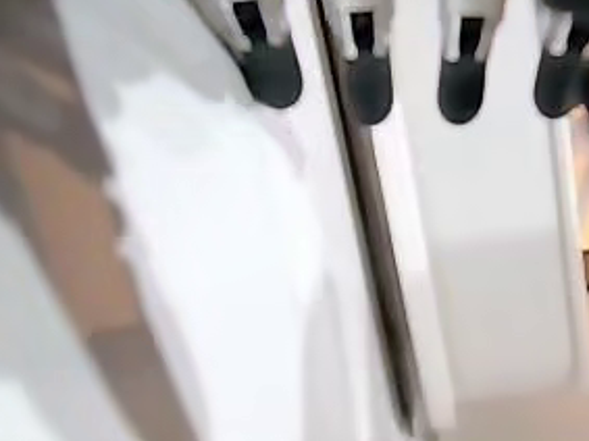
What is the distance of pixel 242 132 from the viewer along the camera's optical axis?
0.175m

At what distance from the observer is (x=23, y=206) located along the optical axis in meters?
0.085

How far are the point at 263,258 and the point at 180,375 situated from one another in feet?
0.197

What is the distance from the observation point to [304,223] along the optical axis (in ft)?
0.733

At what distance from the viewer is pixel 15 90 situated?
8.9 centimetres

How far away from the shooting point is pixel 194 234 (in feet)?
0.436

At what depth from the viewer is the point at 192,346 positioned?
0.121 meters

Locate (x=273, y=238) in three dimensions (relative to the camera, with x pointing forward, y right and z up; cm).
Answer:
(18.5, -0.5, -0.5)

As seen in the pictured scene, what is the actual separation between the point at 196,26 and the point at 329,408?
12.0 cm

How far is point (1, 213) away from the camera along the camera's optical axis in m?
0.081

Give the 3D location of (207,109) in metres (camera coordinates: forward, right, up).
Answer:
(0.153, -0.018, 0.023)

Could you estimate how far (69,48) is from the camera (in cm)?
10.3

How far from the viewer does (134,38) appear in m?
0.124

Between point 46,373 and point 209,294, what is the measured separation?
5.2 centimetres

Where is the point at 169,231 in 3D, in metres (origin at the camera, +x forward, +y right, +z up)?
(0.122, -0.021, -0.002)

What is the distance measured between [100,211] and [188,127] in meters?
0.042
